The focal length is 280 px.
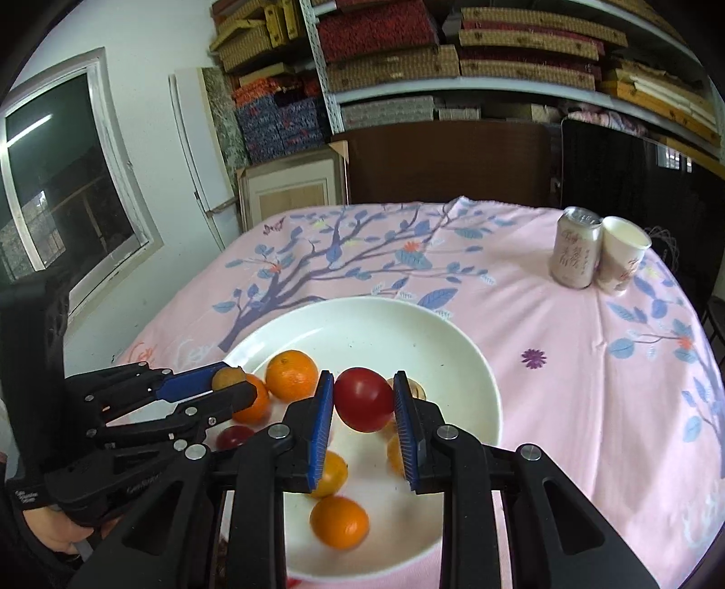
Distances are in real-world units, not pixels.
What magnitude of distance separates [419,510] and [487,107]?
1252 mm

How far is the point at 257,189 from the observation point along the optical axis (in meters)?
1.257

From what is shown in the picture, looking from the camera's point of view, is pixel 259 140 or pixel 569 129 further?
pixel 259 140

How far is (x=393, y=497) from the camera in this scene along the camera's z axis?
0.161m

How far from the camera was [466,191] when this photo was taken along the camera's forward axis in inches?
37.86

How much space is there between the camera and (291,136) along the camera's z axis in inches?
46.25

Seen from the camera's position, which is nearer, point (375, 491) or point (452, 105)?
point (375, 491)

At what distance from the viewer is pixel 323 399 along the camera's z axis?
98 mm

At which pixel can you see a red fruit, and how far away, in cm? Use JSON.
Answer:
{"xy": [364, 399], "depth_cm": 11.7}

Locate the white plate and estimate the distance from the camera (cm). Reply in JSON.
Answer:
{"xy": [452, 345], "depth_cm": 22.7}

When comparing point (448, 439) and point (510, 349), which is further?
point (510, 349)

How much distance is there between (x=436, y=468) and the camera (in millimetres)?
64

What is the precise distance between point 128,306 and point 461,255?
1307 mm

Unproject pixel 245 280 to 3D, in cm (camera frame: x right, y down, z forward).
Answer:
(-20.0, -4.8, 43.8)

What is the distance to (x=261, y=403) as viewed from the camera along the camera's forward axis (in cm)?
21.3

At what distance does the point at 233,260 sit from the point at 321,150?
0.821 metres

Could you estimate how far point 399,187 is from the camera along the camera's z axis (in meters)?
1.061

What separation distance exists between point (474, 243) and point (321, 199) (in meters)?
0.930

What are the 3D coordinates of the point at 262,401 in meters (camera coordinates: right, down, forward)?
(-0.085, 0.077, 0.213)
